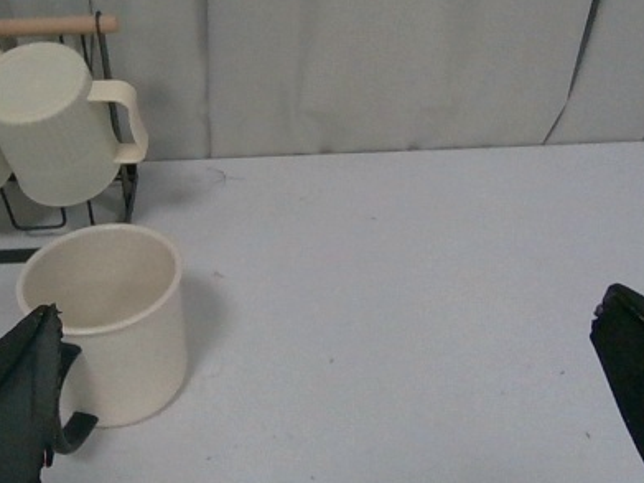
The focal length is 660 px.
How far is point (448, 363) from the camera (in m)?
0.426
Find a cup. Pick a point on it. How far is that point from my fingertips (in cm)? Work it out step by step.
Where the fingertips would meet: pixel (299, 308), depth: about 10.0 cm
Cup: pixel (109, 277), depth: about 43.7 cm
Forward = object depth - fingertip depth = 43.7 - 10.0 = 33.7 cm
Right of the fingertips: about -10.0 cm
Down from the fingertips: about 5.5 cm
Straight-line distance = sqrt(forward^2 + right^2 + down^2) = sqrt(33.7^2 + (-10.0)^2 + 5.5^2) = 35.6 cm
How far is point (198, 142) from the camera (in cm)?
64.0
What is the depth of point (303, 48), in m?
0.576
